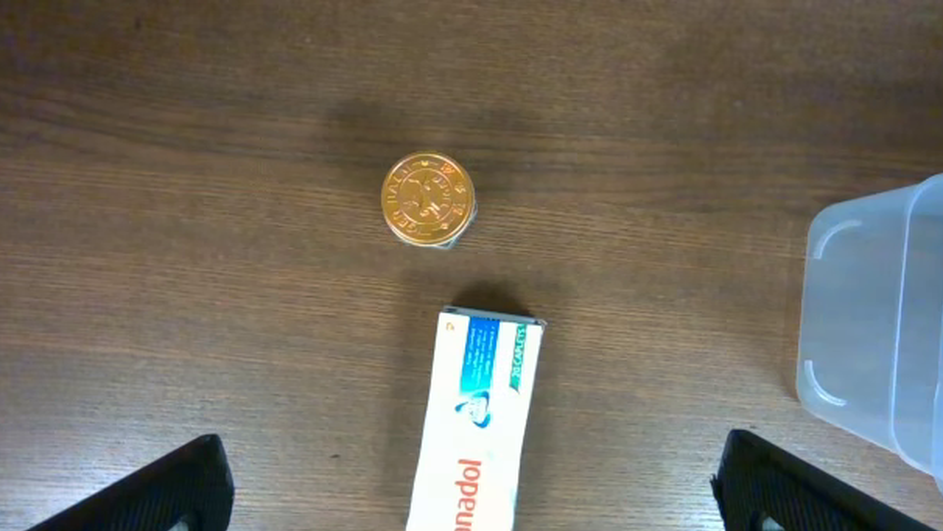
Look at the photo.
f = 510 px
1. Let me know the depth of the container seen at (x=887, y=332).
0.196 metres
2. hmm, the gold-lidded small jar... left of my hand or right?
left
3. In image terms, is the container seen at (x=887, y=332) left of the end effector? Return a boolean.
false
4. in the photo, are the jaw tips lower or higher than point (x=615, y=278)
lower
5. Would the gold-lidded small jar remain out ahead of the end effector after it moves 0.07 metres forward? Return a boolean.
true
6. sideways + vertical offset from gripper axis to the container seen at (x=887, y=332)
right 0.161 metres, down 0.032 metres
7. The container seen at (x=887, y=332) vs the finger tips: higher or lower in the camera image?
higher
